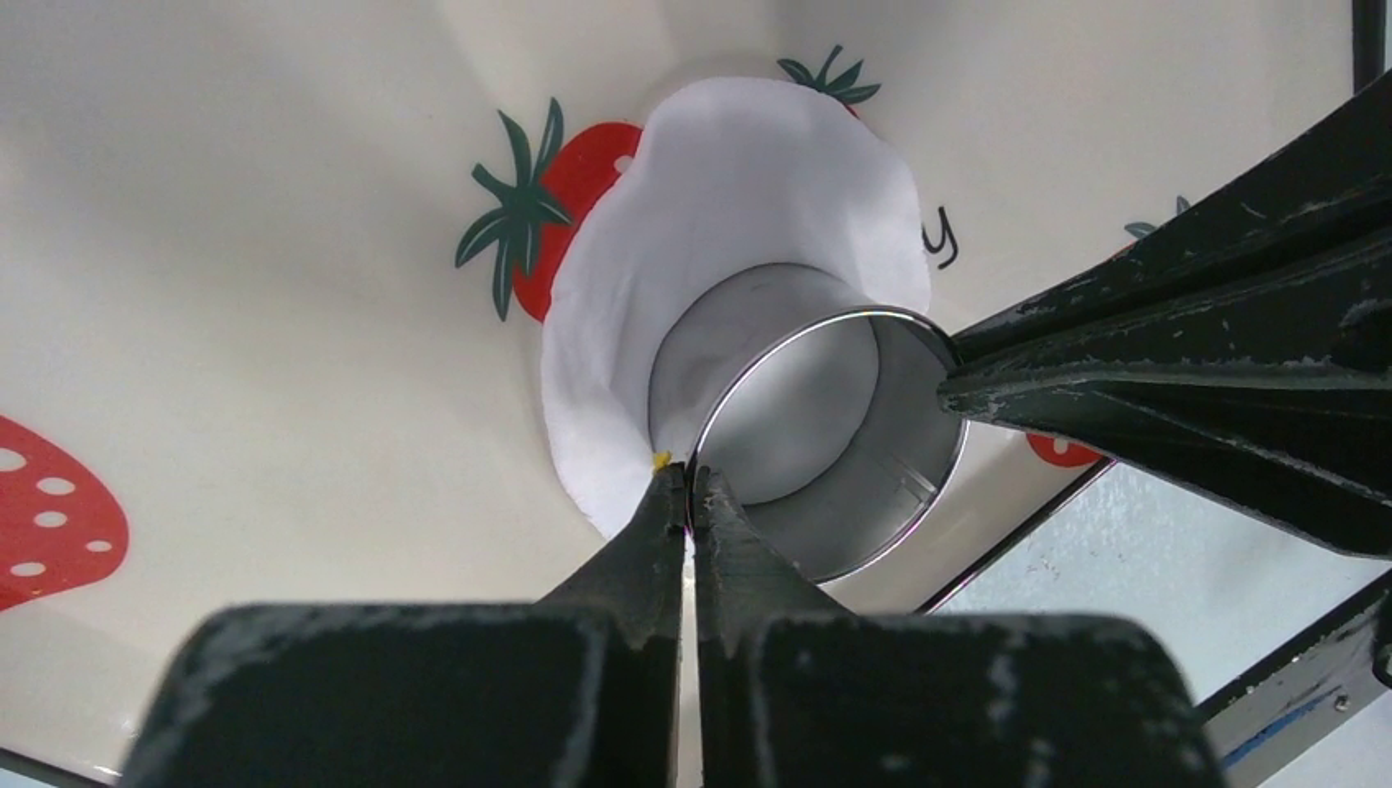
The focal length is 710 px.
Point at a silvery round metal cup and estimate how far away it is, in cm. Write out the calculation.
Pixel: (800, 370)
Opposite edges: (695, 302), (931, 503)
Apparent size = sqrt((931 - 695)**2 + (503 - 302)**2) = 310 px
Real size ~ 7.7 cm
Depth = focal length * real size / apparent size = 710 * 7.7 / 310 = 17.6 cm
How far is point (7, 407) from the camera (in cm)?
12.6
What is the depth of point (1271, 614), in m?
0.361
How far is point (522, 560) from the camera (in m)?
0.179
